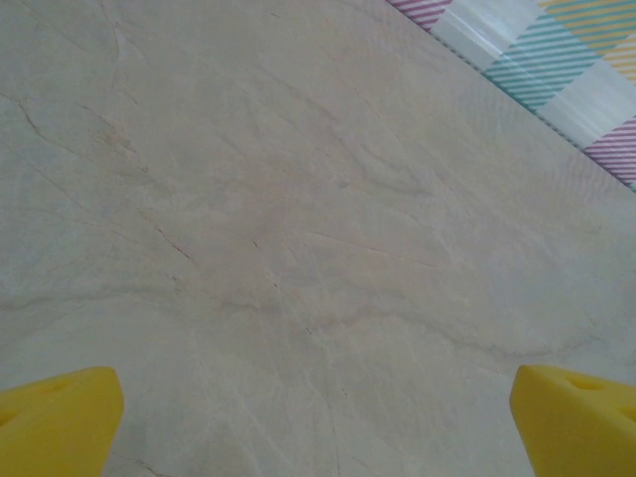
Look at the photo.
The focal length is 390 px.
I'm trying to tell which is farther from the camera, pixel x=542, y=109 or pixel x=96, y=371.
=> Pixel x=542, y=109
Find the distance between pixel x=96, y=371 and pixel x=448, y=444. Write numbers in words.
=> Eight inches
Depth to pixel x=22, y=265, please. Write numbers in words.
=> Seven inches
